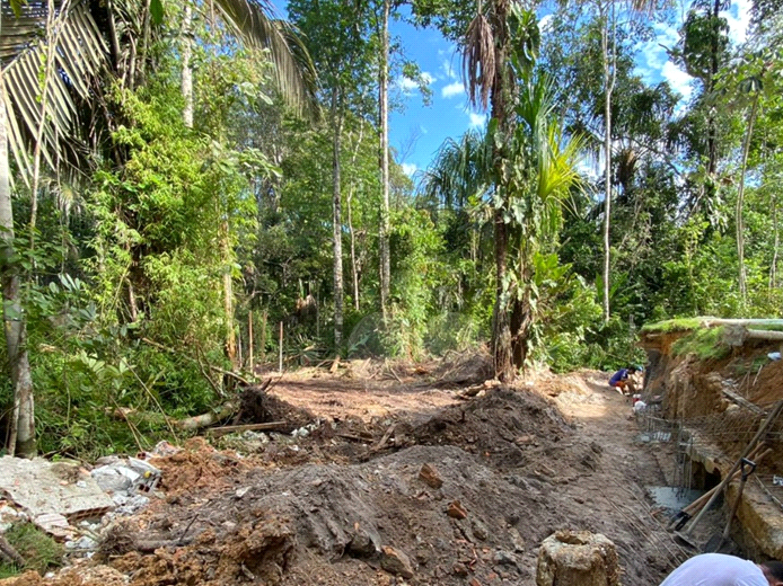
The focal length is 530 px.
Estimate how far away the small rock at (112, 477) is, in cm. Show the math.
Endpoints: (92, 478), (138, 475)
True size: about 34.0 cm
Apparent size = sqrt((138 - 92)^2 + (478 - 475)^2) = 46 px
Depth = focal length * true size / apparent size = 530 * 34.0 / 46 = 391.7 cm
